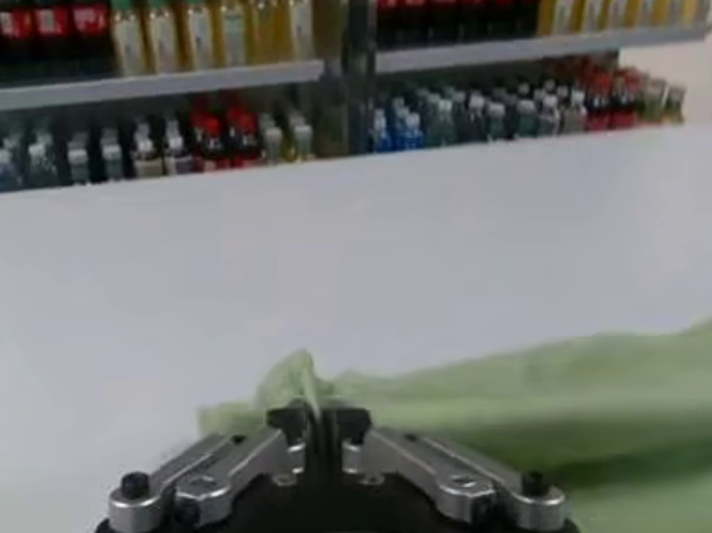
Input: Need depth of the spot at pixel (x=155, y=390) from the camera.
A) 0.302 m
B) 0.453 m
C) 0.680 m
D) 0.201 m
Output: A
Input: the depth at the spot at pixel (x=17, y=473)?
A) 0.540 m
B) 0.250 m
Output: B
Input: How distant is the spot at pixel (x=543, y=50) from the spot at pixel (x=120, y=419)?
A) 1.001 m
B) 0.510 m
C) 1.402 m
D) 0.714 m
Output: C
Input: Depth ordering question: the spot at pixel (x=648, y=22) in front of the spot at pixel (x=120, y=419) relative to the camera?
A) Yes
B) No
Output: B
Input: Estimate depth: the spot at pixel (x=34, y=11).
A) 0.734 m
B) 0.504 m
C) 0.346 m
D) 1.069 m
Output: D
